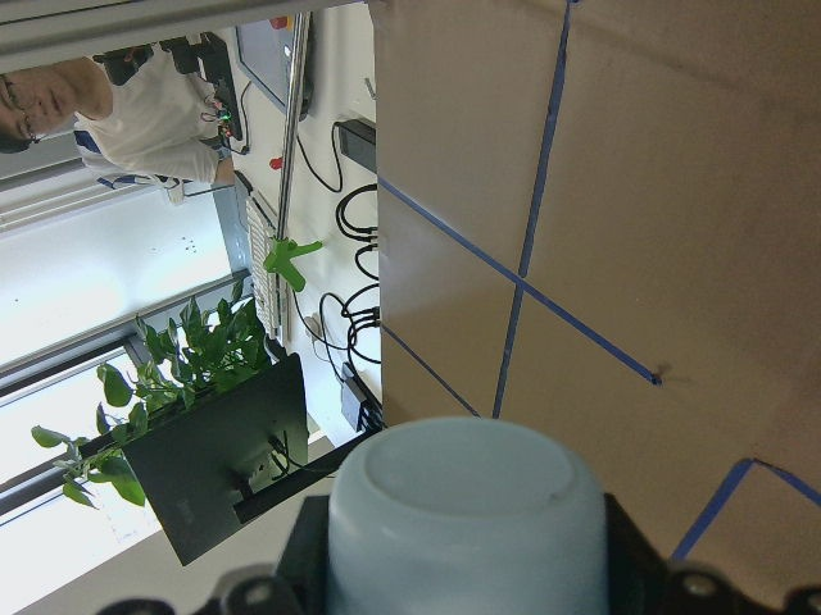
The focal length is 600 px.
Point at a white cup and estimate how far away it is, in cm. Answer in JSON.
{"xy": [463, 515], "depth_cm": 10.7}
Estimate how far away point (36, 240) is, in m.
3.249
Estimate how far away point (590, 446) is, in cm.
59.4
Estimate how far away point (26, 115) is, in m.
1.242
